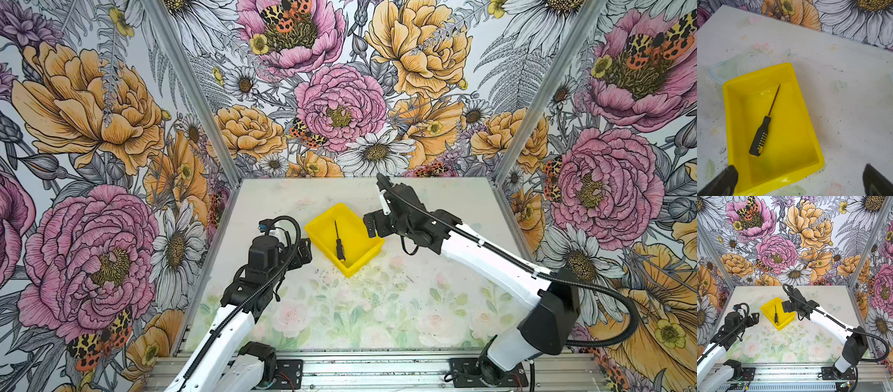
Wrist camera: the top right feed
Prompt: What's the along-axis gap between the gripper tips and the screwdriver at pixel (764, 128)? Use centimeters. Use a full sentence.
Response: Ignoring sideways offset, the screwdriver at pixel (764, 128) is ahead of the fingertips along the approach axis by 19.9 cm.

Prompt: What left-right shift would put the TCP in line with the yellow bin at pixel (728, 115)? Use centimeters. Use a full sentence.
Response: The horizontal offset in the image from the tool tip to the yellow bin at pixel (728, 115) is 15.7 cm left.

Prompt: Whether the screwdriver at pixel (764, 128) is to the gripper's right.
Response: No.

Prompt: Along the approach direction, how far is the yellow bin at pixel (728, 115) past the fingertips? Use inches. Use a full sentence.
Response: Measured along the approach axis, the fingertips are short of the yellow bin at pixel (728, 115) by 7.3 in.

